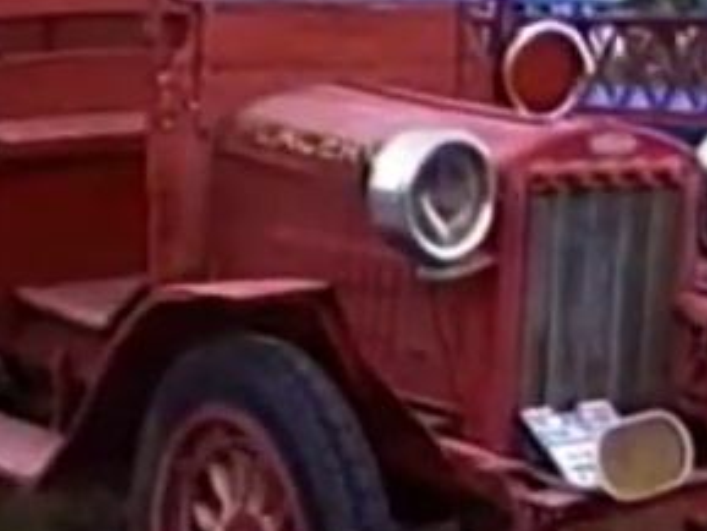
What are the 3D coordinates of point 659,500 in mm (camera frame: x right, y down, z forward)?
(305, 235, 2598)

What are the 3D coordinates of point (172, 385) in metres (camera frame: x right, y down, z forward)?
(-0.19, 0.13, 2.74)

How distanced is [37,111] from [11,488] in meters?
0.52

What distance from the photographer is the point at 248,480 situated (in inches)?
104

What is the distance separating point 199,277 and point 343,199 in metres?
0.26

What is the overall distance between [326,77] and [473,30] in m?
0.25

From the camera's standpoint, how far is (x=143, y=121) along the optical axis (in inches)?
126

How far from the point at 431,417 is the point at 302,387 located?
0.18 metres

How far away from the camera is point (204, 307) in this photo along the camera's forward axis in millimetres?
2741

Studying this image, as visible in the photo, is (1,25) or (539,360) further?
(1,25)

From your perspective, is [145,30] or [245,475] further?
[145,30]

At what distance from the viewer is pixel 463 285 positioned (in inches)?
103

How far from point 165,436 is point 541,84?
2.25 feet

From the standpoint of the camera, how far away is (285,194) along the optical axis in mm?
2819

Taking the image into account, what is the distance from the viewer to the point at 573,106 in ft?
10.3

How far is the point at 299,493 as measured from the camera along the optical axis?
253 cm

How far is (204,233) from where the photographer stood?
293 cm

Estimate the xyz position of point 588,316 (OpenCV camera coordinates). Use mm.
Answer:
(241, 53, 2670)

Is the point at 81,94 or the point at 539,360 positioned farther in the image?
the point at 81,94

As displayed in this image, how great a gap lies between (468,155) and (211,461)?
426mm

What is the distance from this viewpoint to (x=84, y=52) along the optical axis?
3.43m
